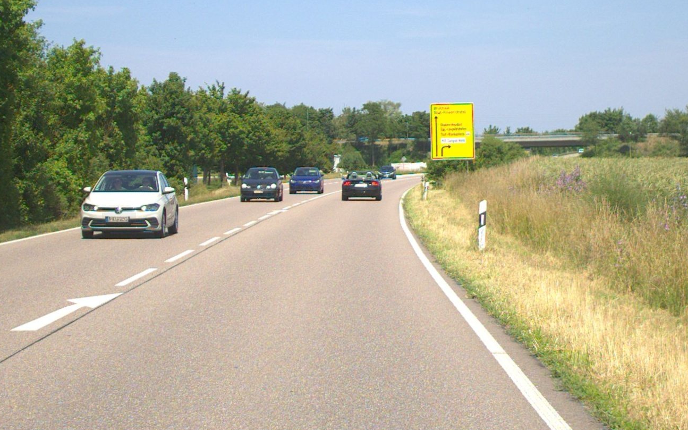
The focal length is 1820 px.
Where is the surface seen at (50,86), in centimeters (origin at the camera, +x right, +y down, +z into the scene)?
(-842, -367, 5227)

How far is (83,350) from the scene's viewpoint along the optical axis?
1490 cm

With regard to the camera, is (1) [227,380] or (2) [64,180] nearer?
(1) [227,380]

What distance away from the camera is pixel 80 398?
11932 millimetres

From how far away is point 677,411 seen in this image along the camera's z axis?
11.0m

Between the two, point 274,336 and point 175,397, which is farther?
point 274,336

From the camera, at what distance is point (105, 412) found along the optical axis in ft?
36.9

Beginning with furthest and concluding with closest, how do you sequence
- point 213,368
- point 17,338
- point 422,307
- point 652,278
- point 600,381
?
1. point 652,278
2. point 422,307
3. point 17,338
4. point 213,368
5. point 600,381

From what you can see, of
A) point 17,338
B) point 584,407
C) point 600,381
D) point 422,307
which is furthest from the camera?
point 422,307

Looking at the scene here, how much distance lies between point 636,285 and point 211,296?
258 inches

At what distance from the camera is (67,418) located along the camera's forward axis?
10919mm

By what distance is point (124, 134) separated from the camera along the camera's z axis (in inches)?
2697

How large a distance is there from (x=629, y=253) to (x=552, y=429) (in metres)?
16.7

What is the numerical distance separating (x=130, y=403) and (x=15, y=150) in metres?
36.4

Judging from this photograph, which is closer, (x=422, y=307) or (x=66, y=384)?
(x=66, y=384)

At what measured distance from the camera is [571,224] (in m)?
34.5

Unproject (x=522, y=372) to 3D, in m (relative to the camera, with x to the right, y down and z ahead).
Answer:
(1.33, 1.17, 13.58)

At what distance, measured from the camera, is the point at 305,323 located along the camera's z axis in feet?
57.8

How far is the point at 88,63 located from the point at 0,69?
20.9m

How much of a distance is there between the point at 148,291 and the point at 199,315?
350cm

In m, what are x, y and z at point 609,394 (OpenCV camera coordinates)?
(1.72, 1.16, 11.80)

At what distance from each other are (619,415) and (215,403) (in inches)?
103

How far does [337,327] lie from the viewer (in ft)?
56.7
